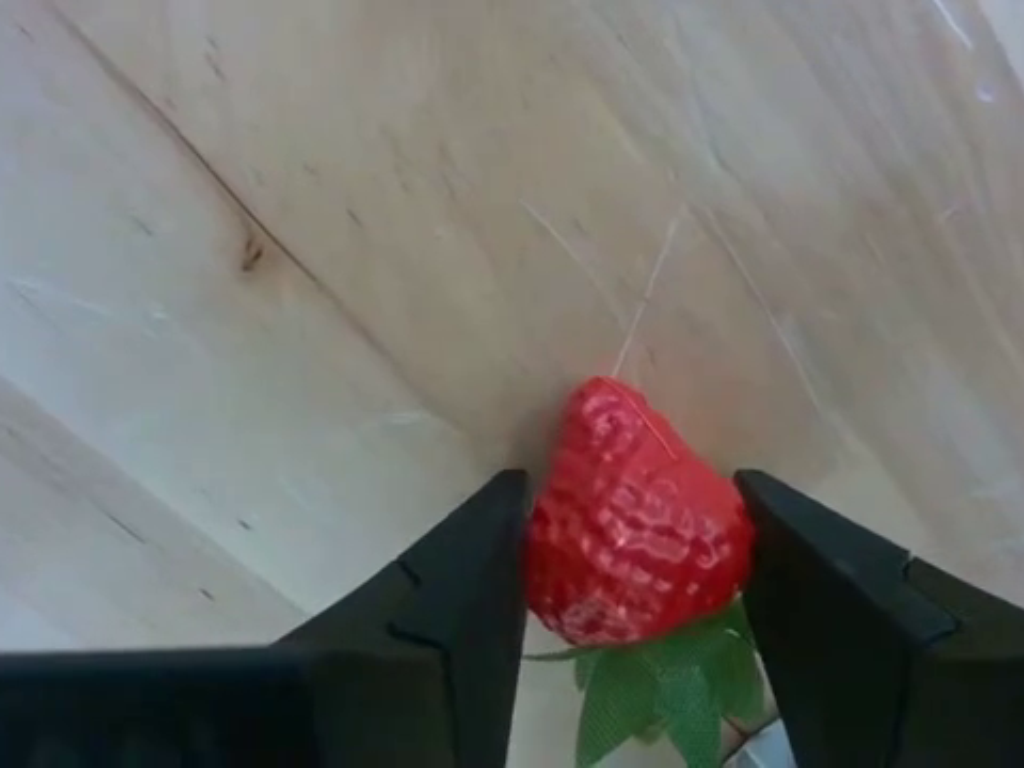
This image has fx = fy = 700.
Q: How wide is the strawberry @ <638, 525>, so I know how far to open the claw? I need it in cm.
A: 2.9
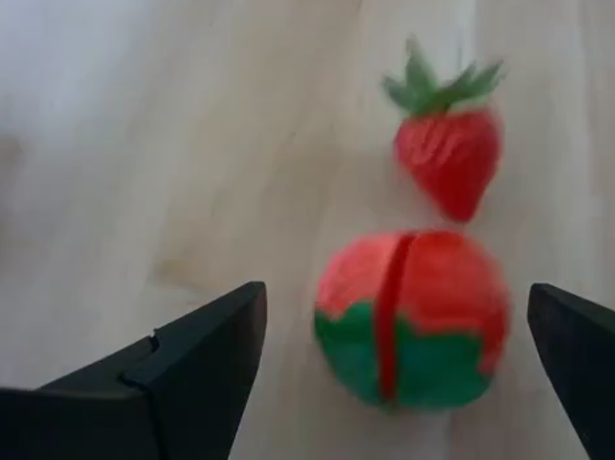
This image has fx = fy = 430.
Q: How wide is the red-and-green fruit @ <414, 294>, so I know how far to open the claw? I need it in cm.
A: 4.2
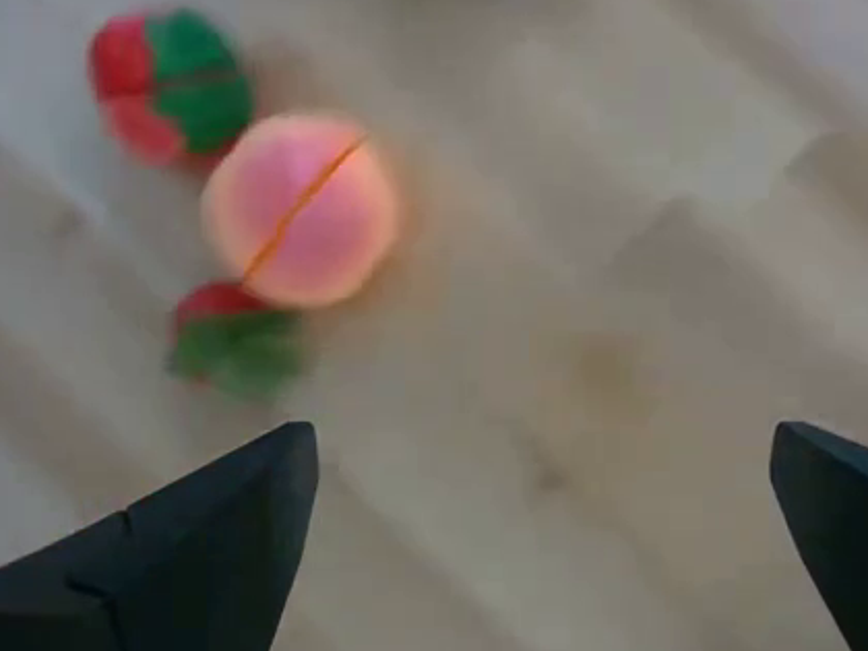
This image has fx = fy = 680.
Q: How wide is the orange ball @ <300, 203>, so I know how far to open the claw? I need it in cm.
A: 5.0
